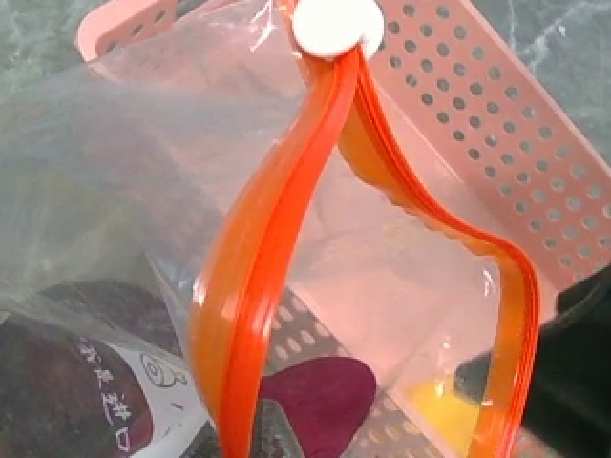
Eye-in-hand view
If I'm looking through this camera, how far away is the surface at (214, 369)?
Answer:
Somewhere near 11.4 cm.
I'm trying to figure out if the surface at (361, 399) or the surface at (407, 77) is closer to the camera. Which?
Answer:
It's the surface at (361, 399).
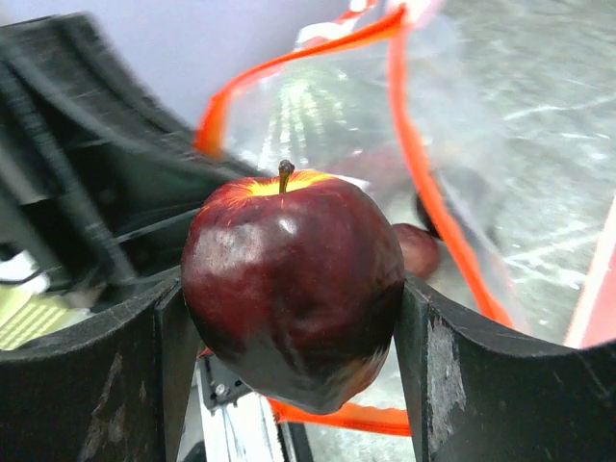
If I'm looking through this camera, how far away is the apple at pixel (289, 278)?
Answer:
Somewhere near 9.7 cm.
I'm trying to figure out if the surface at (423, 249) or the surface at (35, 231) is closer to the camera. Which?
Answer:
It's the surface at (35, 231).
